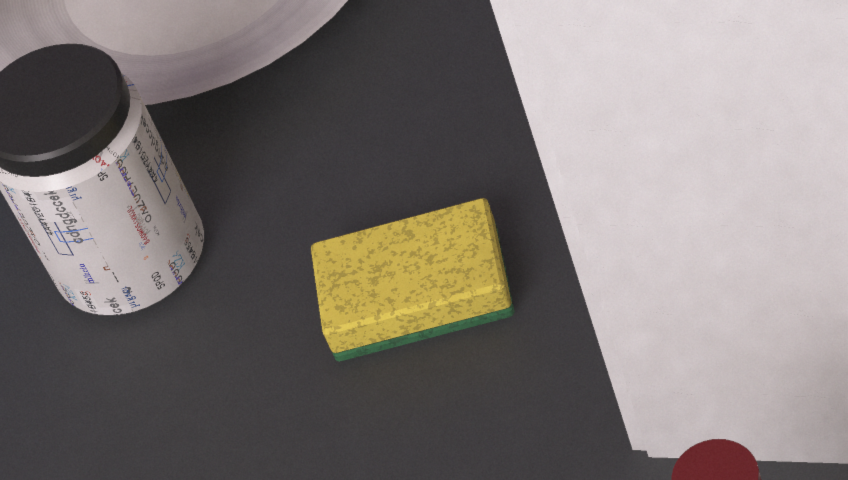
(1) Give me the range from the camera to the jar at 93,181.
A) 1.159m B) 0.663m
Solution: A
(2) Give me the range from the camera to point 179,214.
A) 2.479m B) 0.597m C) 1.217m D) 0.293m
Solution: C
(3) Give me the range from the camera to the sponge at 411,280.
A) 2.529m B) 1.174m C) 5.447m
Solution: B
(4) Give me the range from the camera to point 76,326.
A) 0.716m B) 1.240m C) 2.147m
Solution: B
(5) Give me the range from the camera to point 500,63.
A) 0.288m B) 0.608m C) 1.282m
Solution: C
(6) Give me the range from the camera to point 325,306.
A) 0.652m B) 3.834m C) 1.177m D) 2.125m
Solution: C
